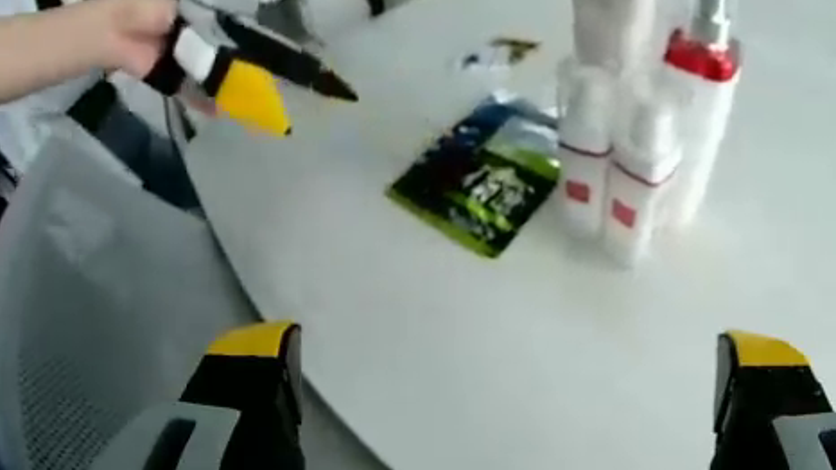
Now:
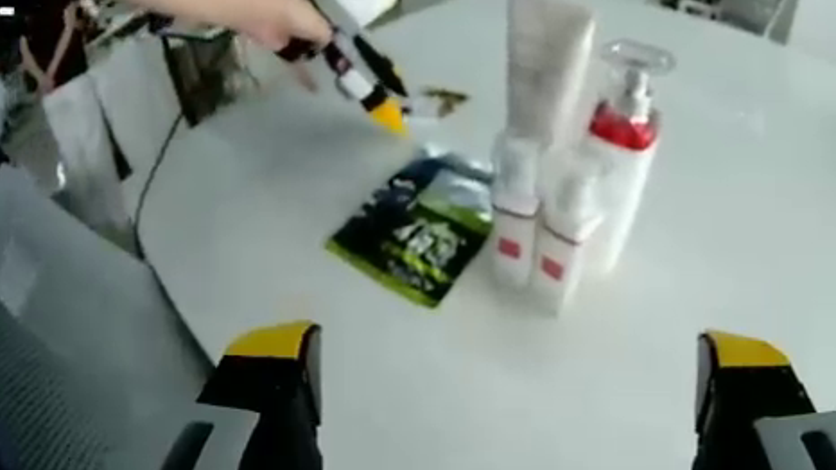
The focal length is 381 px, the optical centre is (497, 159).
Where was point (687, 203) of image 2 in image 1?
[768, 156]
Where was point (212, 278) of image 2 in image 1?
[268, 230]
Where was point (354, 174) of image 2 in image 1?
[418, 123]
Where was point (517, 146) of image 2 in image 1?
[585, 74]
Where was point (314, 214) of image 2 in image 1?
[376, 162]
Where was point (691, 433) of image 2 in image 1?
hidden
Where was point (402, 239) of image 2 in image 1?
[466, 186]
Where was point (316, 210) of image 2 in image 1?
[378, 159]
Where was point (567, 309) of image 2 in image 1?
[641, 261]
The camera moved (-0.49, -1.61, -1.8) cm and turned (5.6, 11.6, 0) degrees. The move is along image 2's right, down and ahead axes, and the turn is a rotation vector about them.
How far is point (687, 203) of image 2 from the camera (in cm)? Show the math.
In image 1: (768, 156)
Lens distortion: too large to triangulate
Estimated depth ≈ 32.7 cm
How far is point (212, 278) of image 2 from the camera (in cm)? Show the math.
In image 1: (268, 230)
Lens distortion: too large to triangulate
Estimated depth ≈ 24.5 cm
